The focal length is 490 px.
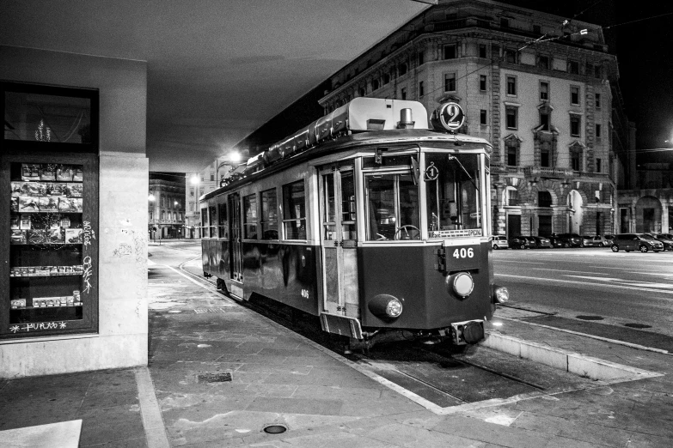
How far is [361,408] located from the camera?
16.0 feet

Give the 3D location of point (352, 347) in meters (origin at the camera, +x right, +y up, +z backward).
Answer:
(0.25, -1.86, -7.41)

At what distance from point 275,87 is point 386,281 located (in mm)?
3555

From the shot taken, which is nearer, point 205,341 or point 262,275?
point 205,341

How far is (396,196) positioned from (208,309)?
21.5 ft

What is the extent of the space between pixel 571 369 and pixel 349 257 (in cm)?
328

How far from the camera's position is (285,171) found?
8.26 metres

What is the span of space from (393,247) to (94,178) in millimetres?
3915

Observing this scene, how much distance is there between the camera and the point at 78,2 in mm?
4812

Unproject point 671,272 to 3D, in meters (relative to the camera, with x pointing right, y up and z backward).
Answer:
(13.29, -1.93, -19.48)

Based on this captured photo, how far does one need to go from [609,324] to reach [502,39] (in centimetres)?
4237

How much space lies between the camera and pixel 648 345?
7.82 meters

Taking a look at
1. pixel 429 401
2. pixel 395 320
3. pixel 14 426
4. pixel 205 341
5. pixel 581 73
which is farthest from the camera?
pixel 581 73

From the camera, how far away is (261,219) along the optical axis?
384 inches

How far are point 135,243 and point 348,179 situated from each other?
9.58ft

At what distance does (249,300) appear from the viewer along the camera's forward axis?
11477mm

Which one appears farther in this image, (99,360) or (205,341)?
(205,341)

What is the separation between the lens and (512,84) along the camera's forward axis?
47.0 metres

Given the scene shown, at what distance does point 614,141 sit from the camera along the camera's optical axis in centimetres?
6594

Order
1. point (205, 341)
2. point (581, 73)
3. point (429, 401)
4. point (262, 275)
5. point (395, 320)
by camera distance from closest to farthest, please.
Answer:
point (429, 401), point (395, 320), point (205, 341), point (262, 275), point (581, 73)

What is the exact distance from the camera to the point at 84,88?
6.20 m

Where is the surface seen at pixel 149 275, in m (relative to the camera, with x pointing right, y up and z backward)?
(-7.71, -2.11, -20.31)
